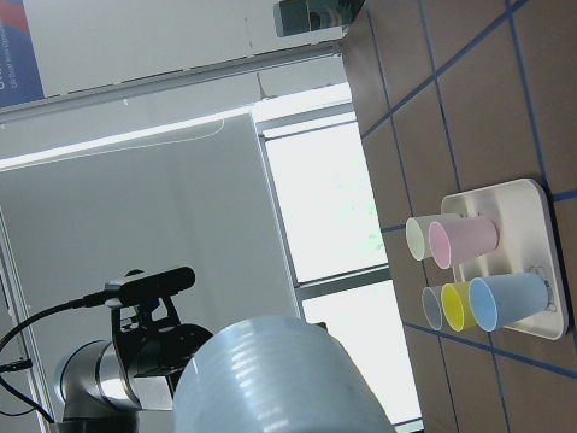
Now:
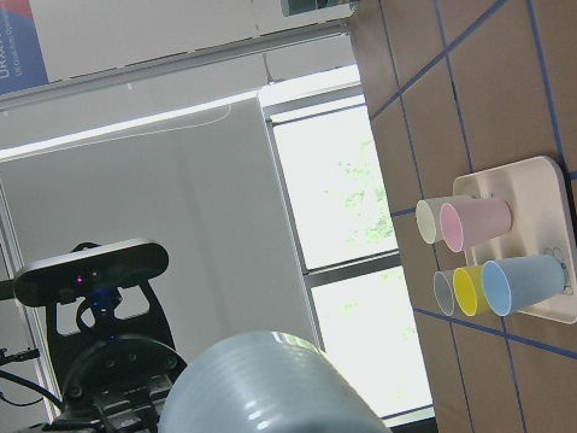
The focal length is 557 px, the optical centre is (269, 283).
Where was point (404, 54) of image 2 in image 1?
[394, 76]
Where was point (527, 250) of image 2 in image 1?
[512, 268]
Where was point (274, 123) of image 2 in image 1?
[266, 138]
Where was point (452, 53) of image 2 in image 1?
[441, 77]
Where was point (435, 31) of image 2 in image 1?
[425, 56]
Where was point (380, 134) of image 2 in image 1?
[370, 153]
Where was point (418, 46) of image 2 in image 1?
[408, 69]
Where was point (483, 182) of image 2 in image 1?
[470, 202]
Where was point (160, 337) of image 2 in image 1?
moved
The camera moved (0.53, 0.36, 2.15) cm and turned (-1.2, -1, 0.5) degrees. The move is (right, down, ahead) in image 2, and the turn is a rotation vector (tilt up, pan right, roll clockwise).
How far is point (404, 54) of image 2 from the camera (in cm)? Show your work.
Match in image 1: (394, 76)
Lens distortion: small
With the camera's turn undone = (394, 76) rotated by (1.2, 1, -0.5) degrees = (403, 61)
Disparity in y = 61 - 54 = 7 px, too small to triangulate
Estimated depth ≈ 106.7 cm
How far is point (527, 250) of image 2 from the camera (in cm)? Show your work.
Match in image 1: (512, 268)
Lens distortion: small
With the camera's turn undone = (512, 268) rotated by (1.2, 1, -0.5) degrees = (524, 254)
Disparity in y = 254 - 250 = 4 px, too small to triangulate
Estimated depth ≈ 80.4 cm
